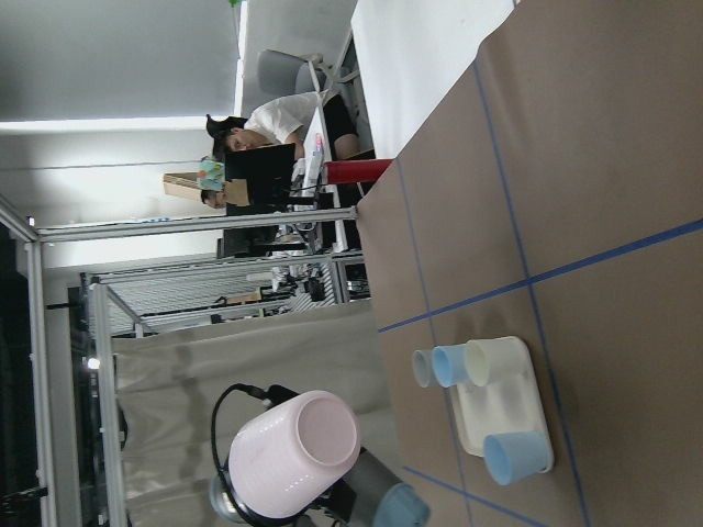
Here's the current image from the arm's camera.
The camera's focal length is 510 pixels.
The camera sees the spot at pixel [479, 287] at a depth of 95.5 cm.
From the look of it, the spot at pixel [434, 493] is 127.0 cm from the camera.
In the real scene, the spot at pixel [684, 44] and the spot at pixel [479, 287] are separated by 52.5 cm, point to point.
Between the spot at pixel [461, 289] and the spot at pixel [434, 493], the distance is 58.1 cm.
The real-world distance between the spot at pixel [572, 436] and the spot at pixel [287, 132] is approximately 230.1 cm.
From the viewpoint of this photo, the spot at pixel [670, 111] is 54.0 cm away.
For the spot at pixel [287, 132] versus the spot at pixel [684, 44], closer to the camera is the spot at pixel [684, 44].
The spot at pixel [461, 289] has a depth from the camera of 102.1 cm.
